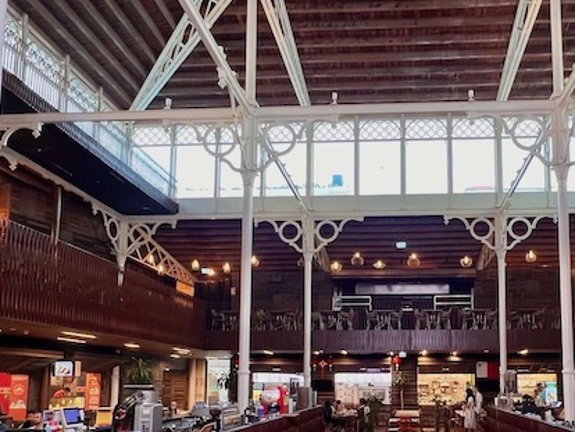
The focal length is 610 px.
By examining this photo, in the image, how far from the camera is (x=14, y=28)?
12.2 meters

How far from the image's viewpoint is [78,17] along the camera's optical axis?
13.7 metres

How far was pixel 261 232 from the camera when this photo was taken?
65.3 ft

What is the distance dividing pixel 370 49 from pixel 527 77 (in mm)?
4200

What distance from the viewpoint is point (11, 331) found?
484 inches

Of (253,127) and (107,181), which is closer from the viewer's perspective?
(253,127)

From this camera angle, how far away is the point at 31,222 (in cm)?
1471

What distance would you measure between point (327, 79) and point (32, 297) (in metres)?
9.38

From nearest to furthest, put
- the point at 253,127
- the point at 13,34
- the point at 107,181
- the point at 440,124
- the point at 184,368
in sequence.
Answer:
the point at 253,127 → the point at 13,34 → the point at 107,181 → the point at 440,124 → the point at 184,368

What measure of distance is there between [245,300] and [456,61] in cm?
874

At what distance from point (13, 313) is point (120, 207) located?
703cm

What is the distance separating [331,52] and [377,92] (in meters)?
1.80

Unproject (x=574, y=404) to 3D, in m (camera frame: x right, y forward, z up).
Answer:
(4.29, 8.22, -2.81)

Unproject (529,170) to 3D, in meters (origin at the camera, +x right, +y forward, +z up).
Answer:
(6.76, 16.44, 1.22)

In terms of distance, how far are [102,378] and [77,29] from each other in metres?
9.12

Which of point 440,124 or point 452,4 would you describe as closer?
point 452,4

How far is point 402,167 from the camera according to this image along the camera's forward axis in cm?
1665

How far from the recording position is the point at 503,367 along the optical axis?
1415 cm

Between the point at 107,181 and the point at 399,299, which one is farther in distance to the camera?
the point at 399,299

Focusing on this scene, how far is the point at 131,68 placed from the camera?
15795 millimetres

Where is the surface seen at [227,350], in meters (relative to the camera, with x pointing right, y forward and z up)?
(-1.89, 19.98, -4.53)

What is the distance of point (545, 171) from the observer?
16.0 metres

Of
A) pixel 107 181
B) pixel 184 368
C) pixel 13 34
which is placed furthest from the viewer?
pixel 184 368
